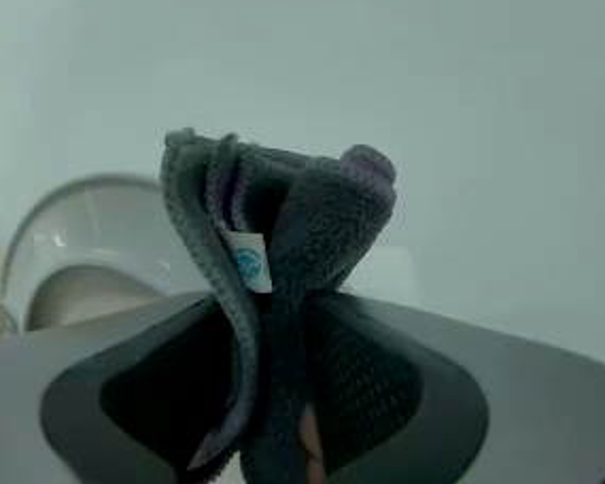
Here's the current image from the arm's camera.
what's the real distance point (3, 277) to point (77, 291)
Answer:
10.5 cm
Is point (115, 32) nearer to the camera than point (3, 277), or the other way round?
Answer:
point (3, 277)
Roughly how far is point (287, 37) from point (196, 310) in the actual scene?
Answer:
33.0 cm
